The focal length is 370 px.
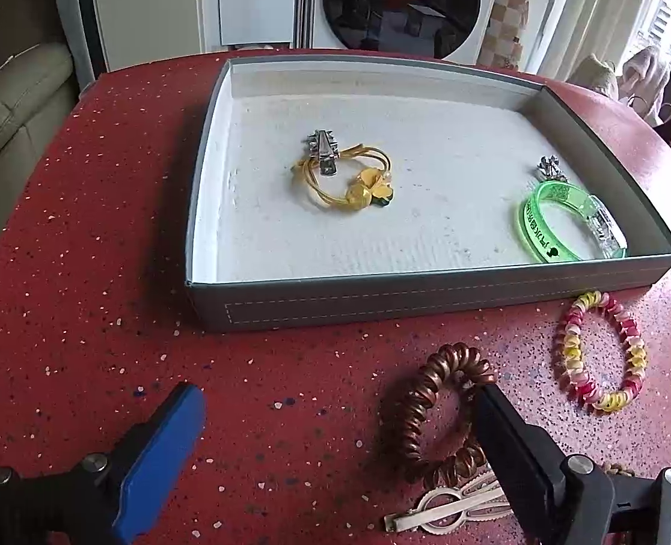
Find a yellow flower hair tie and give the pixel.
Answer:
[350,174]

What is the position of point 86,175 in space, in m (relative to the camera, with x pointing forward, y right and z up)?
(0.212, -0.174, 0.070)

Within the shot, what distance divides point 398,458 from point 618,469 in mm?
111

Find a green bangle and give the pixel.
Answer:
(561,223)

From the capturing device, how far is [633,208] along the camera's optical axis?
0.207 meters

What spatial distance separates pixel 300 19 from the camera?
788mm

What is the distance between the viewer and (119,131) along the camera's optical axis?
0.243m

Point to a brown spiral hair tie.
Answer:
[435, 415]

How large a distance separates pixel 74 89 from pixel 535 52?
4.962ft

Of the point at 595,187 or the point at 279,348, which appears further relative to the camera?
the point at 595,187

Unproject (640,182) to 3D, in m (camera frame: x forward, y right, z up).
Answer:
(0.276, 0.311, 0.095)

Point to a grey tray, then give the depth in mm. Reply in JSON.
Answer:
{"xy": [428, 295], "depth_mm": 146}

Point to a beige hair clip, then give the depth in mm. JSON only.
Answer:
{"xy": [446, 508], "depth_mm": 112}

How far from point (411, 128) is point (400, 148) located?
0.101ft

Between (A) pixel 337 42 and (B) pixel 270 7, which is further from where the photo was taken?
(A) pixel 337 42

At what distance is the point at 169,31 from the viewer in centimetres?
66.9

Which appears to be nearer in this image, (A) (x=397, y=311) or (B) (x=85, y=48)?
(A) (x=397, y=311)

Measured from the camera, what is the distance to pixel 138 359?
5.56 inches

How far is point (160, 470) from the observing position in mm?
79

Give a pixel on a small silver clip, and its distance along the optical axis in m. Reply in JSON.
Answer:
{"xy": [549, 169], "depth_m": 0.228}

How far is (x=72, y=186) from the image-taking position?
0.674 ft

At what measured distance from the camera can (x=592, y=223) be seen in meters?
0.206

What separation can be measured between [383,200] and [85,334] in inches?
6.62
